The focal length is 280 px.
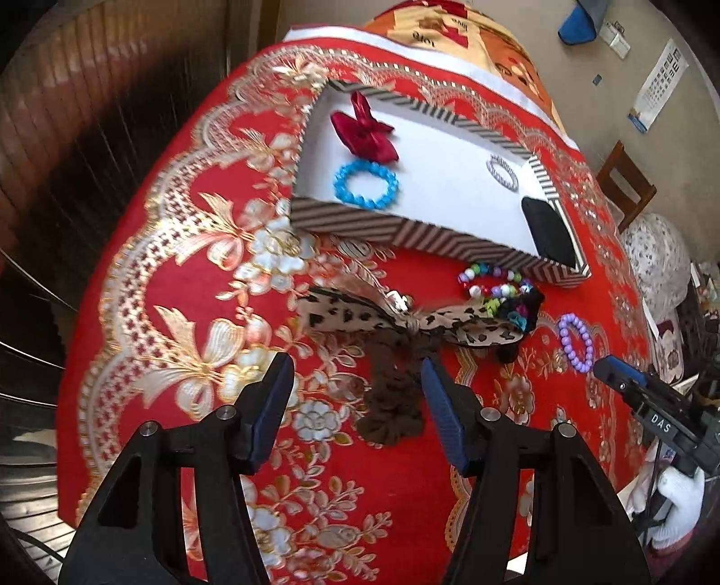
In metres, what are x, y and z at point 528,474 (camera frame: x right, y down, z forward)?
(0.148, 0.154, 0.167)

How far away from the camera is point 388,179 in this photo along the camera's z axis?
0.805 ft

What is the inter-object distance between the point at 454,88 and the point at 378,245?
0.391 metres

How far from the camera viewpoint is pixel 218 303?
170 millimetres

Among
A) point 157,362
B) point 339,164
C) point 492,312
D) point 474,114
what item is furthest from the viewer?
point 474,114

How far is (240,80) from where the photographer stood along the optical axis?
11.22 inches

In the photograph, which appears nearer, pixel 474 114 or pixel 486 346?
pixel 486 346

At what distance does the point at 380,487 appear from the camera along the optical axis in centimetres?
14.7

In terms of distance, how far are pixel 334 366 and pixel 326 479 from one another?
73 millimetres

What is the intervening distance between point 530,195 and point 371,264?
0.961ft

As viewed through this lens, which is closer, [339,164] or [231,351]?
[231,351]

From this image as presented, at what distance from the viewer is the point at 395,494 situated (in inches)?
5.75

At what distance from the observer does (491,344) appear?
160mm

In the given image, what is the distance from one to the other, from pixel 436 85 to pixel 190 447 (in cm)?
53.4

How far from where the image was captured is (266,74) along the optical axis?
0.304m

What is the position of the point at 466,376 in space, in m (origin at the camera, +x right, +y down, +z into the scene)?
(0.084, 0.062, 0.192)

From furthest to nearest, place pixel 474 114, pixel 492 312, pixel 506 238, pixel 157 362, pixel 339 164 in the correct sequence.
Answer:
1. pixel 474 114
2. pixel 506 238
3. pixel 339 164
4. pixel 492 312
5. pixel 157 362

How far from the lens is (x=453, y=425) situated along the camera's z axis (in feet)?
0.249

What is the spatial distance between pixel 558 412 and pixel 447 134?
0.368 meters

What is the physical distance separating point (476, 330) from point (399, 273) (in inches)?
2.95

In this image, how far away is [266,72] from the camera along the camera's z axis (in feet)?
1.001

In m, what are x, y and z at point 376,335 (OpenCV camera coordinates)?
(0.012, 0.025, 0.168)
